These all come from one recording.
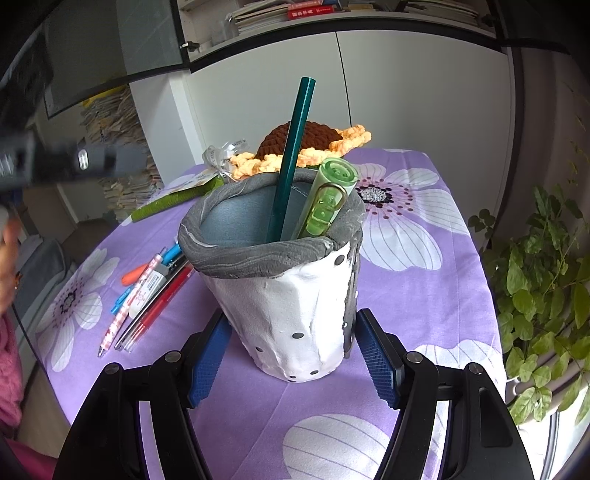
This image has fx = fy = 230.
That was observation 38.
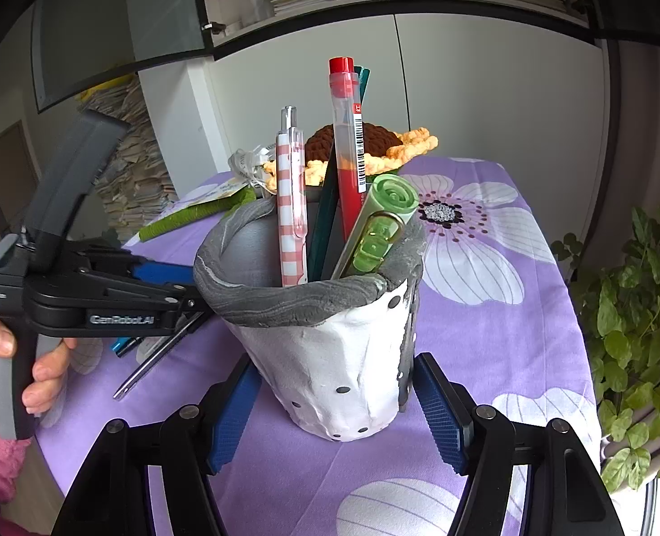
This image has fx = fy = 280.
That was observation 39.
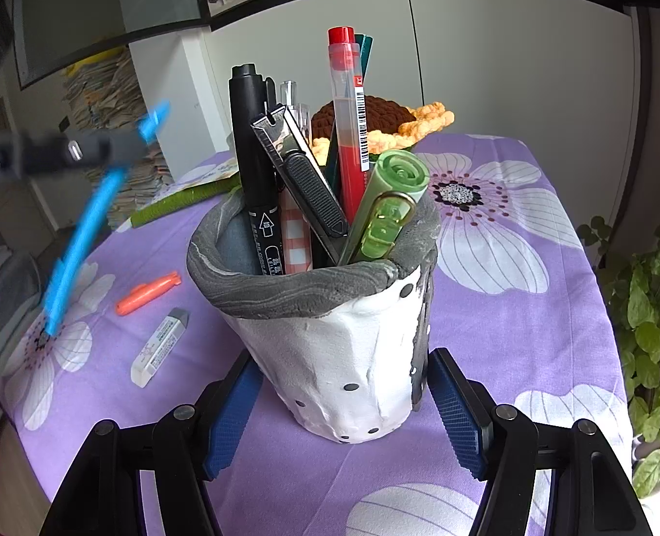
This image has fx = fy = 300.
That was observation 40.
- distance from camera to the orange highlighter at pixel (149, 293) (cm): 22.3
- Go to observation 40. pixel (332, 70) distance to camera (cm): 7.5
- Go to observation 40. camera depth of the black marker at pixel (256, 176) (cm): 8.6
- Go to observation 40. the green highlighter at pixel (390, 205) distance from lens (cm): 5.3
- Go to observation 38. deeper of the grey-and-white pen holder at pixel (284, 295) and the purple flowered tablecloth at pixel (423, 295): purple flowered tablecloth
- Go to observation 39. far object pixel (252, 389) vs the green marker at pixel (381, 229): pixel (252, 389)
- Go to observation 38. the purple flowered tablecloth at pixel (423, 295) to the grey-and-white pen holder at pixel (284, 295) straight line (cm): 13.2
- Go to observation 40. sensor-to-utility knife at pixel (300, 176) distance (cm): 7.9
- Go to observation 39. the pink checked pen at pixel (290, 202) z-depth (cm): 9.8
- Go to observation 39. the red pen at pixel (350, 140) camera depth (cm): 8.2
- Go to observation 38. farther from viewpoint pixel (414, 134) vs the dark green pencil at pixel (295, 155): pixel (414, 134)
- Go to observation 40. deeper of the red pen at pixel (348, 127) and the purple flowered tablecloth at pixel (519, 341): purple flowered tablecloth
